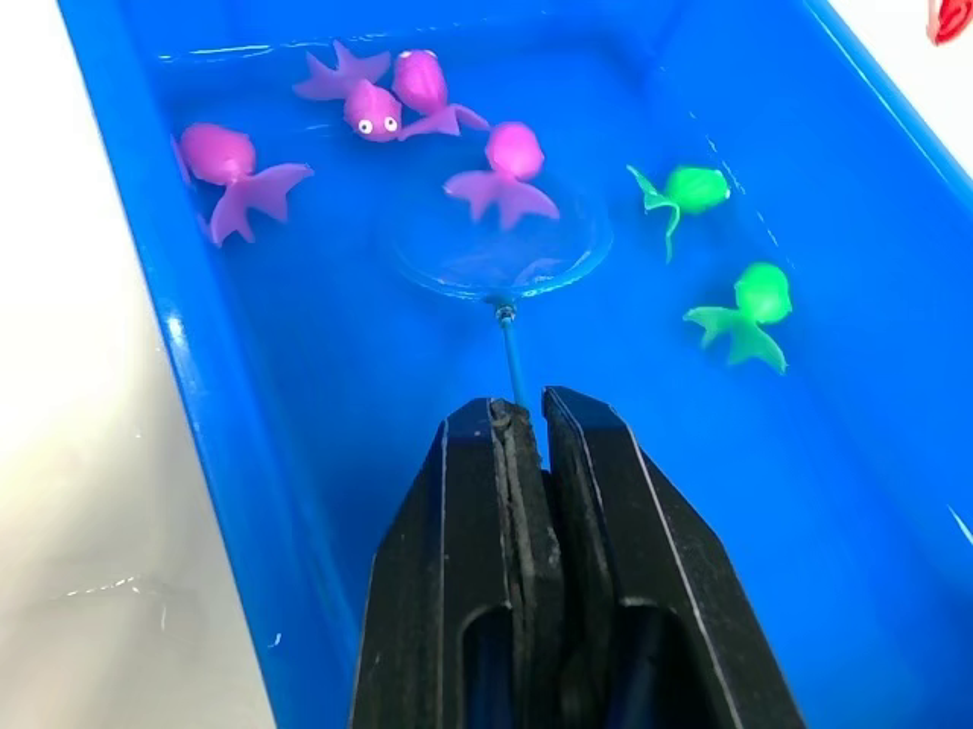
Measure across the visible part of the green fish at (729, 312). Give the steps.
Physical size: about 2.9 cm
Opposite edges: (693, 309), (782, 318)
Size in pixels = sqrt((782 - 693)^2 + (318 - 309)^2) = 89 px
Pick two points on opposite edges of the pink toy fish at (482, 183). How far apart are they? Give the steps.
Physical size: about 3.1 cm
Opposite edges: (447, 193), (539, 168)
Size in pixels = sqrt((539 - 447)^2 + (193 - 168)^2) = 95 px
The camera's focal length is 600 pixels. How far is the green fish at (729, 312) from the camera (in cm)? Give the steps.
Distance from the camera = focal length * physical size / size in pixels = 600 * 2.9 / 89 = 19.6 cm
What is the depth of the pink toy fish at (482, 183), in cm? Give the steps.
Distance from the camera = focal length * physical size / size in pixels = 600 * 3.1 / 95 = 19.6 cm
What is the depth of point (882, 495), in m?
0.184
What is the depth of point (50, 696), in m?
0.134
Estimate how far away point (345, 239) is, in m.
0.179
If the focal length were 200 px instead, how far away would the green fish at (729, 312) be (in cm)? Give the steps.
Distance from the camera = focal length * physical size / size in pixels = 200 * 2.9 / 89 = 6.5 cm
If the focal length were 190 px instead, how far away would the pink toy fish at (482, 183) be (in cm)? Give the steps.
Distance from the camera = focal length * physical size / size in pixels = 190 * 3.1 / 95 = 6.2 cm
